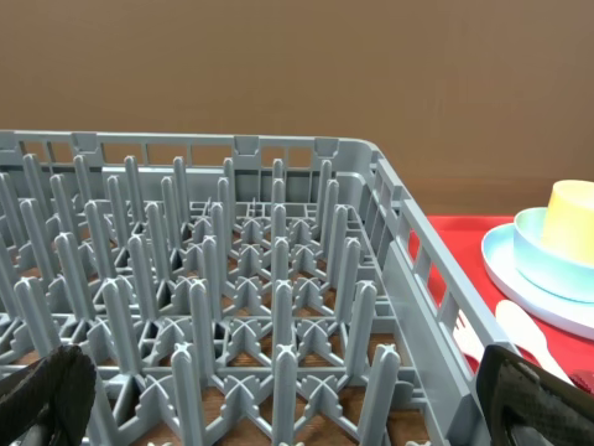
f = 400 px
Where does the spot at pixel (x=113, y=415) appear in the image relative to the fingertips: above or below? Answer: The spot at pixel (x=113, y=415) appears below the fingertips in the image.
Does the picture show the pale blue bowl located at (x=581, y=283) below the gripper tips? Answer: No.
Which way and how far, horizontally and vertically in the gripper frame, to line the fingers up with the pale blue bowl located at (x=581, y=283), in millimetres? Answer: Go 268 mm right and 134 mm down.
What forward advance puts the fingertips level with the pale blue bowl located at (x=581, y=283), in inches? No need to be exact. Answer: Approximately 9 in.
